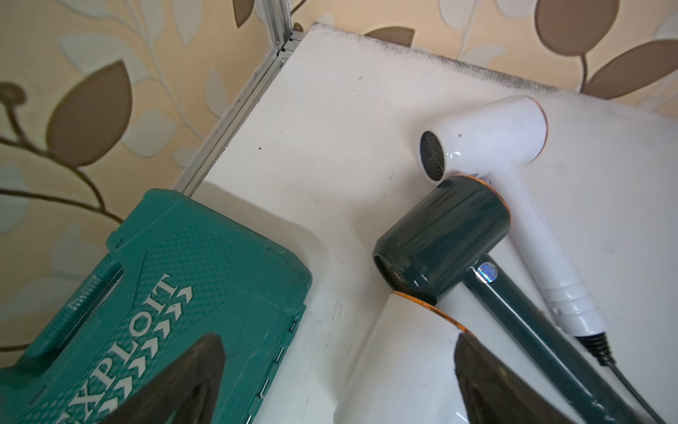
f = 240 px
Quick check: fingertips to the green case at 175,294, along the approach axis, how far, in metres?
0.091 m
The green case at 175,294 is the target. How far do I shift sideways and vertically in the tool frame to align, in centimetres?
14.1 cm left / 6.6 cm down
